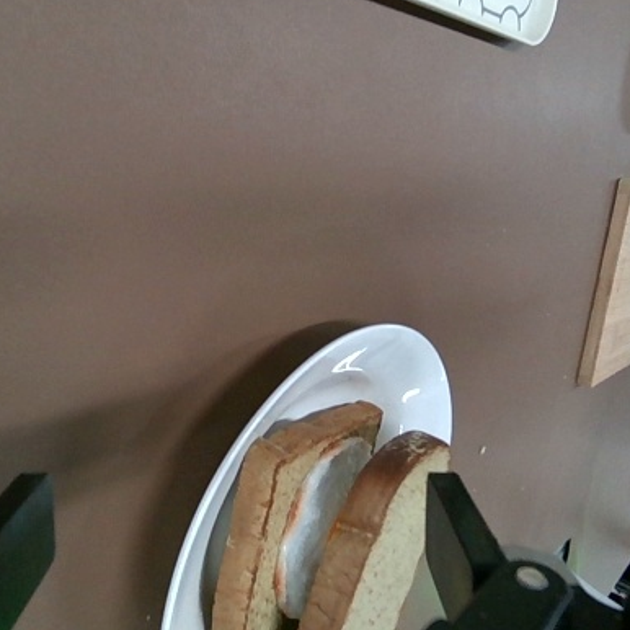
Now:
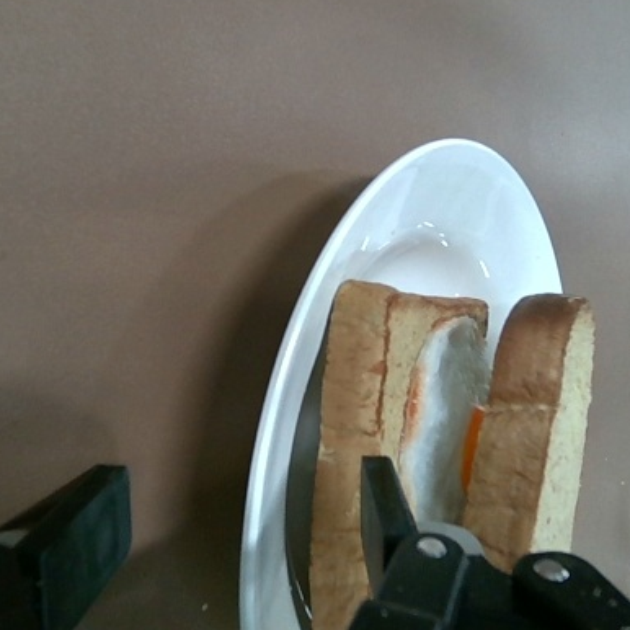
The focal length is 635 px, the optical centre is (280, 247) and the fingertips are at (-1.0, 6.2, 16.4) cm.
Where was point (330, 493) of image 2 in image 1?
[230, 566]
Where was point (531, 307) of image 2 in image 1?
[381, 462]
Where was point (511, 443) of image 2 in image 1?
[344, 554]
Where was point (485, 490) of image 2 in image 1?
[325, 578]
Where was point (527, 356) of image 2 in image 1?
[365, 503]
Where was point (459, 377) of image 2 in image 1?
[335, 487]
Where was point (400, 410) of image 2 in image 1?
[284, 518]
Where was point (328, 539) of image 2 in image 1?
[226, 593]
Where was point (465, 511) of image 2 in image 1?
[313, 586]
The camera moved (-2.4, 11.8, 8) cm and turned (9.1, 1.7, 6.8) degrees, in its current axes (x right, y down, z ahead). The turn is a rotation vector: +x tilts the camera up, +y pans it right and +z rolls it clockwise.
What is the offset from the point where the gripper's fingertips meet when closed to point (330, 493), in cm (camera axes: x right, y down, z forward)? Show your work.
Match in image 1: (230, 566)
Lens distortion: small
Corrected for the turn = (230, 566) rotated by (-9.1, -1.7, -6.8) degrees = (253, 711)
Shift in y = 711 − 493 = 218 px
Pixels from centre = 711 − 247 = 464 px
Depth = (focal length × move down − pixels from centre × move ahead) / shift = (635 × 11.8 − 464 × 8) / 218 = (7493 − 3712) / 218 = 3781 / 218 = 17.3 cm
Right of the camera = (x − centre x) × depth / focal length = (330 − 280) × 17.3 / 635 = 1.4 cm
Down from the camera = (y − centre y) × depth / focal length = (493 − 247) × 17.3 / 635 = 6.7 cm
From the fingertips = (right, down, depth) − fingertips = (1.4, 6.7, 17.3) − (-1.0, 6.2, 16.4) = (2.4, 0.5, 0.9) cm
Between the fingers? maybe
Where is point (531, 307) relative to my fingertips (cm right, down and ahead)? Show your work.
Match in image 1: (381, 462)
Lens distortion: small
Corrected for the turn = (381, 462) rotated by (-9.1, -1.7, -6.8) degrees = (401, 566)
Shift in y = 566 − 307 = 259 px
Pixels from centre = 566 − 247 = 319 px
Depth = (focal length × move down − pixels from centre × move ahead) / shift = (635 × 11.8 − 319 × 8) / 259 = (7493 − 2552) / 259 = 4941 / 259 = 19.1 cm
Right of the camera = (x − centre x) × depth / focal length = (531 − 280) × 19.1 / 635 = 7.5 cm
Down from the camera = (y − centre y) × depth / focal length = (307 − 247) × 19.1 / 635 = 1.8 cm
From the fingertips = (right, down, depth) − fingertips = (7.5, 1.8, 19.1) − (-1.0, 6.2, 16.4) = (8.5, -4.4, 2.7) cm
Between the fingers? no
